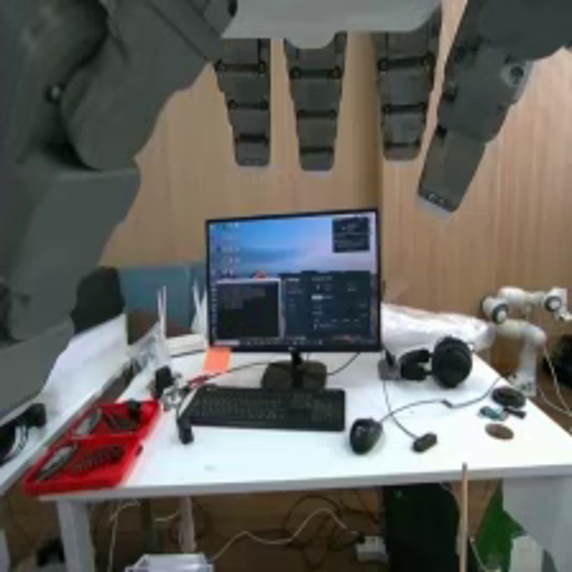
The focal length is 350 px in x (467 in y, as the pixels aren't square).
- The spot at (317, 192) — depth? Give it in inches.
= 107
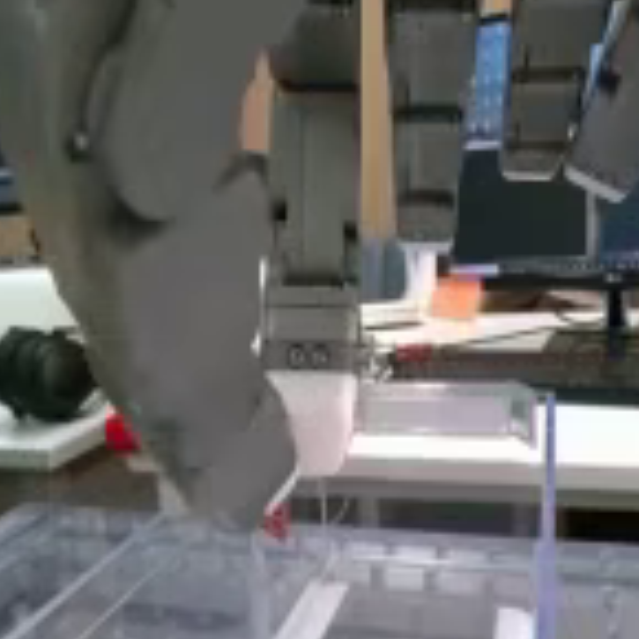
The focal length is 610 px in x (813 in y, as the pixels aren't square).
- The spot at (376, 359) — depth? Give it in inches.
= 37
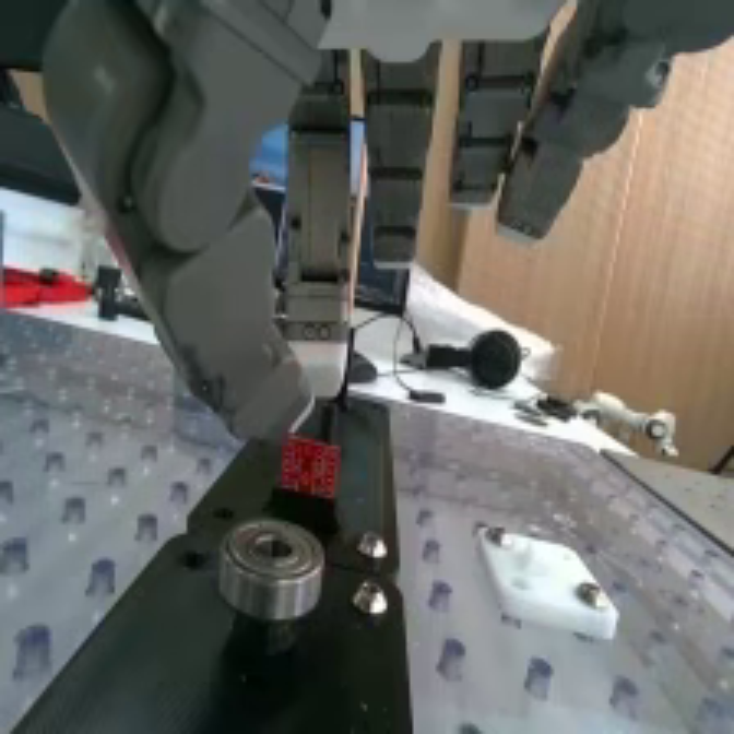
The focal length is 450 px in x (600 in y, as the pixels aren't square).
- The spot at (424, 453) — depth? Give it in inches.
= 11
